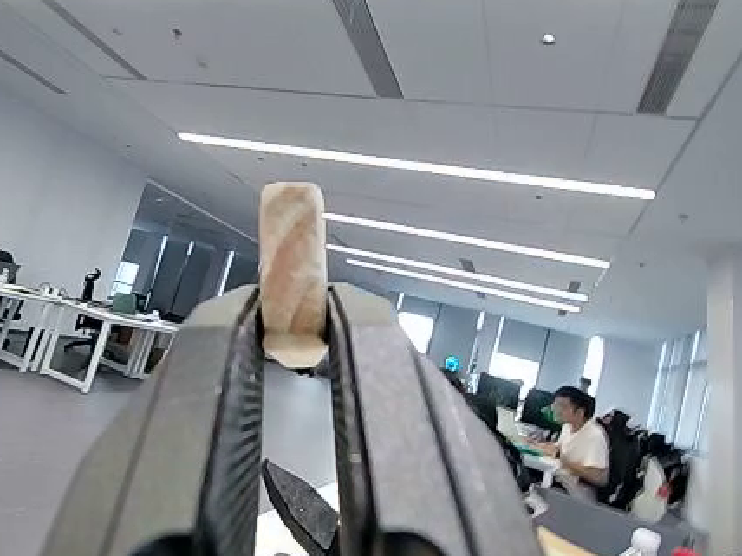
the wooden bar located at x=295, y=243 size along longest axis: 3.6 cm
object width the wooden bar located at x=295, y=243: 1.2 cm
